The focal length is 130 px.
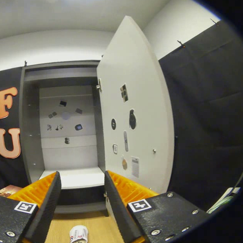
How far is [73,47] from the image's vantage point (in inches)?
42.31

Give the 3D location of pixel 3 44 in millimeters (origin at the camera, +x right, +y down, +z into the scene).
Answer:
(-1243, -1071, 697)

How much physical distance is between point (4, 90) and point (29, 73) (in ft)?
1.749

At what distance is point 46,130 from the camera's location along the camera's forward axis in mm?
662

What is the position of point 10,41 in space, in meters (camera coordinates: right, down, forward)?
(-1.163, -1.115, 0.743)

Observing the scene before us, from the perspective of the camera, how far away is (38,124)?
0.619 meters

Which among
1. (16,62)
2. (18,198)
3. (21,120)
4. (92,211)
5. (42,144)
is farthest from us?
(16,62)

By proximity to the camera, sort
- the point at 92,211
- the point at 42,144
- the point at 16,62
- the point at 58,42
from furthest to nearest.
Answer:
the point at 58,42
the point at 16,62
the point at 42,144
the point at 92,211

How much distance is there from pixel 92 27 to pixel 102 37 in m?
0.261

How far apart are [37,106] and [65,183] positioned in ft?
1.666

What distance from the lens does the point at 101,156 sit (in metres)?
0.681

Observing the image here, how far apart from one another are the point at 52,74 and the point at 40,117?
347 millimetres

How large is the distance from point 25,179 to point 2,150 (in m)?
0.315

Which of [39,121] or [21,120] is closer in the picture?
[21,120]

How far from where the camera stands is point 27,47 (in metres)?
0.835

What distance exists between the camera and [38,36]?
2.990 ft

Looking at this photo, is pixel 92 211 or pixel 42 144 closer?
pixel 92 211

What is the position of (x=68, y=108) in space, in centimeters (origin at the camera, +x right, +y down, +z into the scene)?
(-32.6, -9.6, 73.5)

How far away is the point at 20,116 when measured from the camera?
36.4 centimetres

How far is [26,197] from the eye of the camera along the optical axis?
0.065m

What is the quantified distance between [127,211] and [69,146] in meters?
0.719

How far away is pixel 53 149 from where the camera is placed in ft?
2.173

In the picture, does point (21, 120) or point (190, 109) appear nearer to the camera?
point (21, 120)
